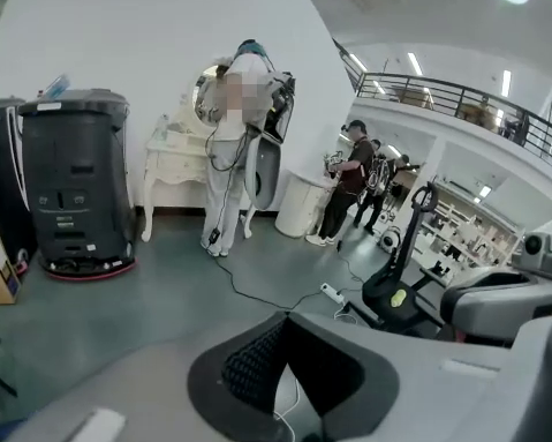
Input: Between pixel [390, 232] and pixel [388, 121], how far is it (feet)? Format: JSON
Output: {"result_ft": 9.0}
Input: Work out which of pixel [187, 313] and pixel [134, 156] is closer to the camera. Format: JSON
Output: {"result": "pixel [187, 313]"}
Input: What's the difference between how far pixel [390, 232] is and how far pixel [323, 314] is from the camera (feet)? Format: JSON
Output: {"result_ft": 5.1}
Input: how far is it pixel [339, 117] to pixel [134, 156]
In feet, please. Format: JSON
Output: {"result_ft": 8.3}
